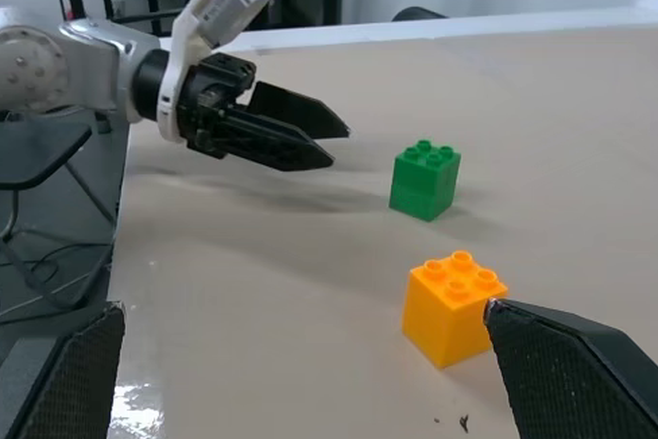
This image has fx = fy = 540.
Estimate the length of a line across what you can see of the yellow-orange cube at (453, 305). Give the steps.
Actual size ≈ 4.8 cm
Edges: (414, 345), (490, 270)
Size in pixels = √((490 − 414)² + (345 − 270)²) = 107 px
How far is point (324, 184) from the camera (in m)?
0.387
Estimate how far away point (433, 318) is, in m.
0.231
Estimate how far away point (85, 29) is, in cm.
34.6
